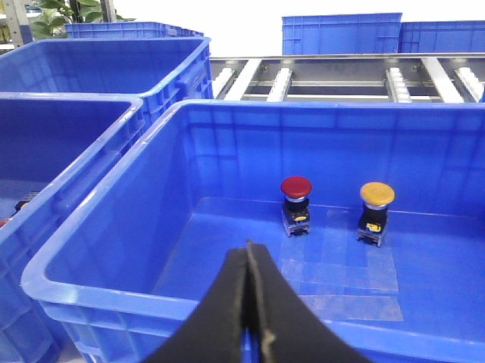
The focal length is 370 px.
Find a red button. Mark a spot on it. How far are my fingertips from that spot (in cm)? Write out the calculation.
Where the fingertips would meet: at (249, 275), depth ≈ 11.7 cm
Red button: at (297, 187), depth ≈ 46.4 cm
Forward = object depth - fingertip depth = 46.4 - 11.7 = 34.7 cm
Right of the fingertips ≈ 6.8 cm
Down from the fingertips ≈ -1.4 cm
Straight-line distance = √(forward² + right² + down²) = √(34.7² + 6.8² + (-1.4)²) = 35.4 cm
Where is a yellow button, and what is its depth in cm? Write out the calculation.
Position in the image: (376, 193)
Edges: (361, 193), (394, 193)
Apparent span = 394 - 361 = 33 px
True span ≈ 3.7 cm
Depth = focal length · true span / apparent span = 370 · 3.7 / 33 = 41.5 cm
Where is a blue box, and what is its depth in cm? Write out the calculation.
Position in the image: (359, 33)
Edges: (283, 35), (399, 32)
Apparent span = √((399 - 283)² + (35 - 32)²) = 116 px
True span ≈ 41.7 cm
Depth = focal length · true span / apparent span = 370 · 41.7 / 116 = 133.0 cm
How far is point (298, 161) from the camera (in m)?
0.51
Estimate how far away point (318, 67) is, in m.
1.08
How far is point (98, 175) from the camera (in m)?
0.41
